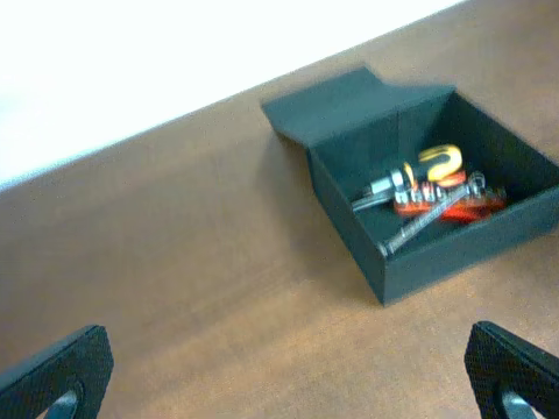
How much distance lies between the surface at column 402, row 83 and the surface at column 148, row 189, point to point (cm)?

43.3 cm

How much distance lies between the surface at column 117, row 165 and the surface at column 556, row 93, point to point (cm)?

67.1 cm

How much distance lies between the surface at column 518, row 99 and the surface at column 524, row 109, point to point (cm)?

2.5 cm

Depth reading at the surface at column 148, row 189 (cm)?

56.1 cm

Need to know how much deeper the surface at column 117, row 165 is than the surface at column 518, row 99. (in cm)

8.4 cm

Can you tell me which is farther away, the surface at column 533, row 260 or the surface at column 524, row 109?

the surface at column 524, row 109

